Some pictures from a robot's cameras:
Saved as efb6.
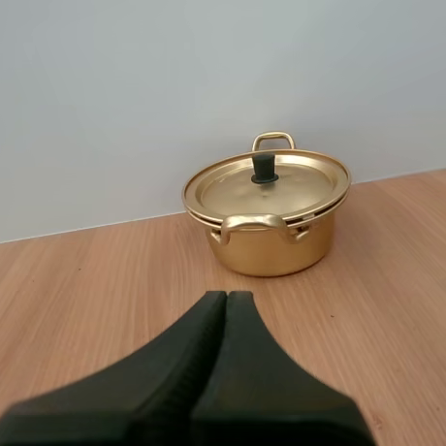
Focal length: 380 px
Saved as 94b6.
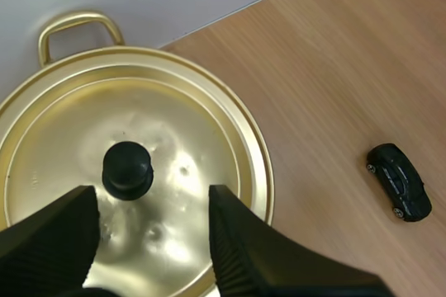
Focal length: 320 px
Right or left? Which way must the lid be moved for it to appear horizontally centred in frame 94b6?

Right

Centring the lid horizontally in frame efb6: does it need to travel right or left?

Left

